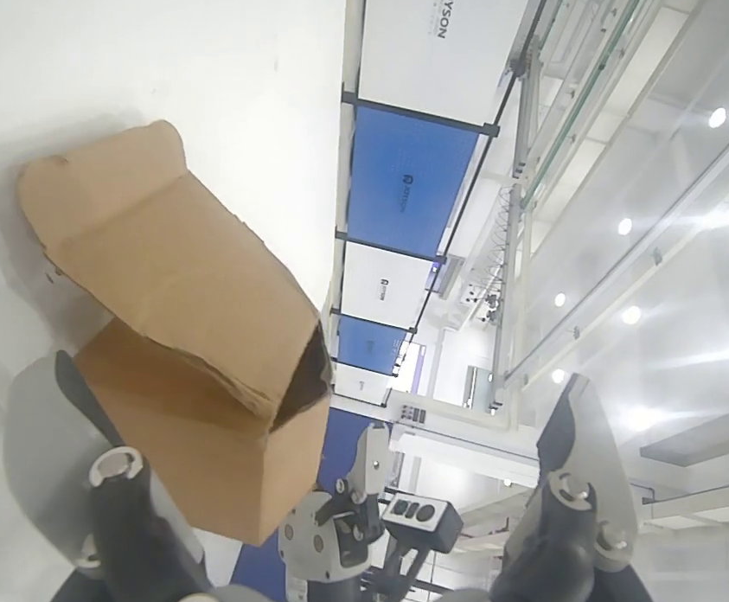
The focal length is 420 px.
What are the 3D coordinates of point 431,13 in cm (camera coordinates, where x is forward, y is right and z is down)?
(264.7, 39.7, -171.5)

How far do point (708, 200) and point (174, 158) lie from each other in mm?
5166

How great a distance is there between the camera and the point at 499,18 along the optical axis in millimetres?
2553

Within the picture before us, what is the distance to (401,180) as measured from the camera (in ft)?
11.775

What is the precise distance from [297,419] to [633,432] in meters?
6.225

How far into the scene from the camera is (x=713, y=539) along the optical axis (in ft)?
14.398

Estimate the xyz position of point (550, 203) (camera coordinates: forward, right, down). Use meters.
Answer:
(6.738, 2.917, -1.517)

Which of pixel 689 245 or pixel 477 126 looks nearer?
pixel 477 126

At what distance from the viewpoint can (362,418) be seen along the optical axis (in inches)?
28.60

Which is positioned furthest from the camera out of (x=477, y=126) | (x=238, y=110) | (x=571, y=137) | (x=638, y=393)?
(x=571, y=137)

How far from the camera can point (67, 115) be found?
133 mm

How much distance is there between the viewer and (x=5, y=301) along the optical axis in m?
0.119

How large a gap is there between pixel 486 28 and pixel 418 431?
506.8cm

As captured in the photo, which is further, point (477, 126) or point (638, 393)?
point (638, 393)

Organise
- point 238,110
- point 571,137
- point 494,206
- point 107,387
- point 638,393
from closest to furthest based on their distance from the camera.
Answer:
1. point 107,387
2. point 238,110
3. point 638,393
4. point 571,137
5. point 494,206

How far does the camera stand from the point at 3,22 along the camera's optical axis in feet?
0.343

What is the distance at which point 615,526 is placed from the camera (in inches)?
3.04

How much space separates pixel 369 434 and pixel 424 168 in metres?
3.404

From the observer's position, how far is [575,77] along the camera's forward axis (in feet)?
18.279

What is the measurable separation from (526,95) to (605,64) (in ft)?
3.208

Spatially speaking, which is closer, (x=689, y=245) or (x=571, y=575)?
(x=571, y=575)

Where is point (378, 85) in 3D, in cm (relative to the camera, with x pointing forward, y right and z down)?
(307.5, 9.5, -150.1)

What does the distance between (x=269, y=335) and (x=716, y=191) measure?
5.143 meters
